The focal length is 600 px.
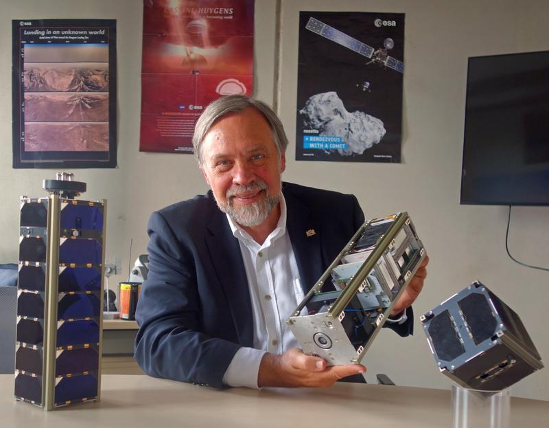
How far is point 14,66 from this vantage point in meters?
3.23

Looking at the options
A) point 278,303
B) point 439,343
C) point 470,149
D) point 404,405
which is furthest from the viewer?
point 470,149

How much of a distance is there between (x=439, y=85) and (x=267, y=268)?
1937 millimetres

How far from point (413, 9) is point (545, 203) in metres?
1.22

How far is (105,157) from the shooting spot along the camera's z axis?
3.20 meters

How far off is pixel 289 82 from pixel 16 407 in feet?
8.06

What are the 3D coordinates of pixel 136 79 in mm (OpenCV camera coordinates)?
(-740, -720, 3215)

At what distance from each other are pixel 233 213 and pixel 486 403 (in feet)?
3.29

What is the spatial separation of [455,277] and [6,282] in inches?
86.0

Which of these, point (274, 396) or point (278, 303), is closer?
point (274, 396)

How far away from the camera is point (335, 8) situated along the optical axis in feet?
10.5

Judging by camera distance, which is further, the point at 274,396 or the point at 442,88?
the point at 442,88

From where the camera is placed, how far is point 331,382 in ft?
3.74

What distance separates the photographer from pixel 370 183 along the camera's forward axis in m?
3.19

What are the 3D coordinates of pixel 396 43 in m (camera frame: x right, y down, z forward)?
(0.65, -0.90, 3.19)

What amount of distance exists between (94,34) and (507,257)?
8.15ft

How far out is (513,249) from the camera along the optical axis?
123 inches

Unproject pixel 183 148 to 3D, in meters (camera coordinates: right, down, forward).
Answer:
(-0.49, -0.35, 3.21)

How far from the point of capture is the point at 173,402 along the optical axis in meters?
1.10

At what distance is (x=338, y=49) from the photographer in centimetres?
320

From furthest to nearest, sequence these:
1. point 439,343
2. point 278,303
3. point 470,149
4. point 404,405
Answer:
point 470,149
point 278,303
point 404,405
point 439,343

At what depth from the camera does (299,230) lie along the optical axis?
1.74m

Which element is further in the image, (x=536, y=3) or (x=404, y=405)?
(x=536, y=3)
